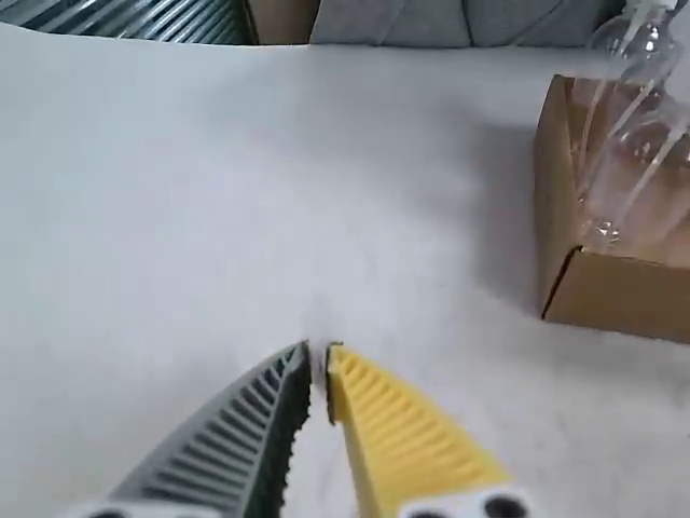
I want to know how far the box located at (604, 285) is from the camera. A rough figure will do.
22 centimetres
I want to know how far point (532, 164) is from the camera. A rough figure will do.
32 centimetres
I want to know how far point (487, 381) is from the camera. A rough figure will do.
21 centimetres
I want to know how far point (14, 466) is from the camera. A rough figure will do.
20 centimetres
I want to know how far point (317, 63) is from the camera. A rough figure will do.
42 centimetres
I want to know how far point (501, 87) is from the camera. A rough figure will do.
39 centimetres
